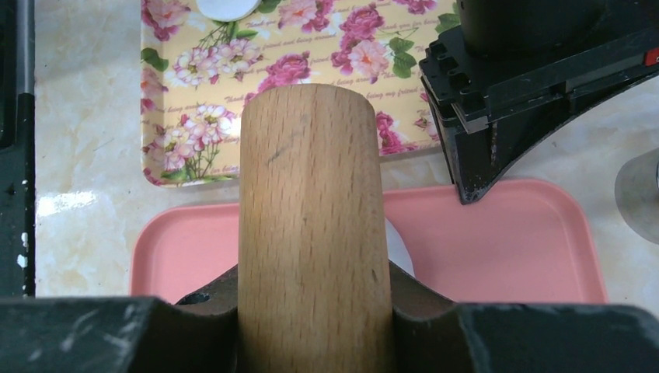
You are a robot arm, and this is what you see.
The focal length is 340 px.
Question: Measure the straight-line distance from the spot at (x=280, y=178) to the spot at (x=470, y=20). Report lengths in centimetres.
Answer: 12.8

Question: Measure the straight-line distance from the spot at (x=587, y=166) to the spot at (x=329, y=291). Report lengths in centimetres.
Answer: 25.4

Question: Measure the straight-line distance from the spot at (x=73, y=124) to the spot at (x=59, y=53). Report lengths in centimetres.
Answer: 7.6

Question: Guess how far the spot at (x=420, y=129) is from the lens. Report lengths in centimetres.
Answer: 24.9

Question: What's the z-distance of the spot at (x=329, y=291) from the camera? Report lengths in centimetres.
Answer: 6.4

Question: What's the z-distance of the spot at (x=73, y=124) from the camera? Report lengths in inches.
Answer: 11.0

